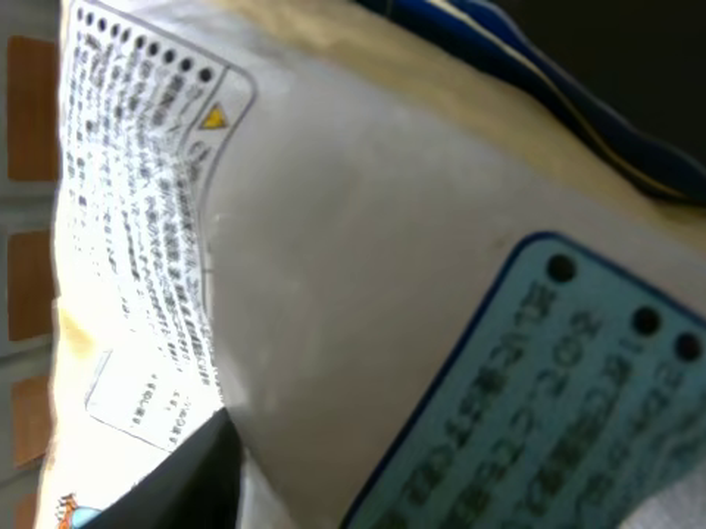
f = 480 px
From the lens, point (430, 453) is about 0.069 m away.
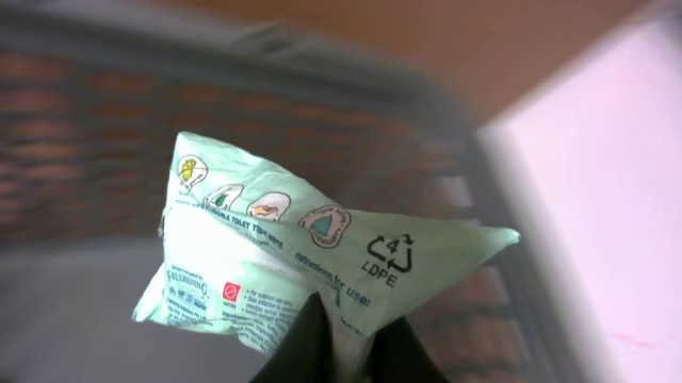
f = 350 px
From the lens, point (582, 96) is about 0.467 m away.
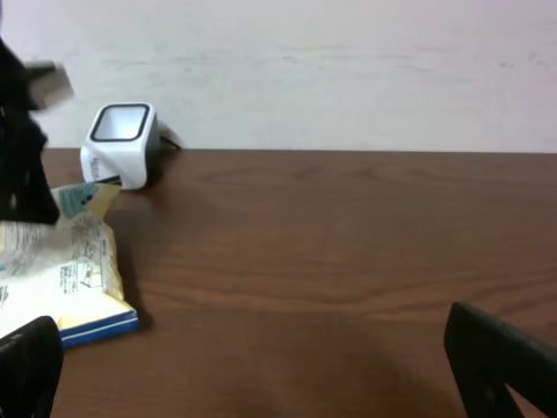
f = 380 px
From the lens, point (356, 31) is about 0.518 m away.
